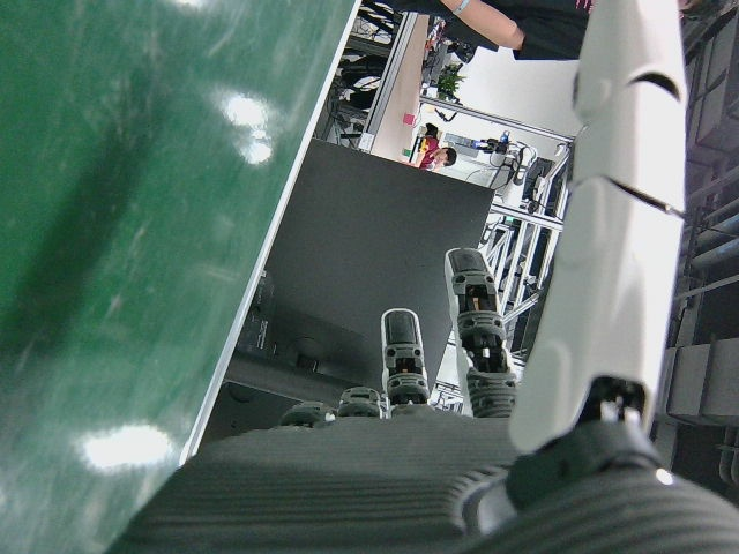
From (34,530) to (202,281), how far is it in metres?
0.092

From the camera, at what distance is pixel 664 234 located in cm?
7.3

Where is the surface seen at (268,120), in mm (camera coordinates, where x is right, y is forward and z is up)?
(-40, 211, 63)

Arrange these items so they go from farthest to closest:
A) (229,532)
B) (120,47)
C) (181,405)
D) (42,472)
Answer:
(181,405) > (42,472) > (120,47) > (229,532)

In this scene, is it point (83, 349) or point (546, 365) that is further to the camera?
point (83, 349)

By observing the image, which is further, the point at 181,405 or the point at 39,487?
the point at 181,405

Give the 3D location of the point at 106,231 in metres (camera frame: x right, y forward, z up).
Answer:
(-0.062, 0.125, 0.012)

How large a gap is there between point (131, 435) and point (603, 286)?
160 millimetres

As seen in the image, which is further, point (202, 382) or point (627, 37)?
point (202, 382)

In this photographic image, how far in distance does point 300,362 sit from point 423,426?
2.000 ft

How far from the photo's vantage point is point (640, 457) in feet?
0.214

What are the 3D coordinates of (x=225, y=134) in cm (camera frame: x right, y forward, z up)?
(-4.7, 17.4, 4.8)

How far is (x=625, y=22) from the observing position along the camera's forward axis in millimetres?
82

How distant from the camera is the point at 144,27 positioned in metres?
0.112

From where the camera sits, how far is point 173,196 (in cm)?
15.3

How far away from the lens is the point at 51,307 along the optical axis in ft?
0.370

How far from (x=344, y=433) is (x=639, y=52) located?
7.6 centimetres

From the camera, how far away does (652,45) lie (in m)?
0.080

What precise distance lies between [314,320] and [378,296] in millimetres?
91

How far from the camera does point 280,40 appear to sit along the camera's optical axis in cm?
19.4

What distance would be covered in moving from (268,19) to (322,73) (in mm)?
98

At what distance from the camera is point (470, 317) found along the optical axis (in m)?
0.205

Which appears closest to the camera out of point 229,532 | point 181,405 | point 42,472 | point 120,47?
point 229,532
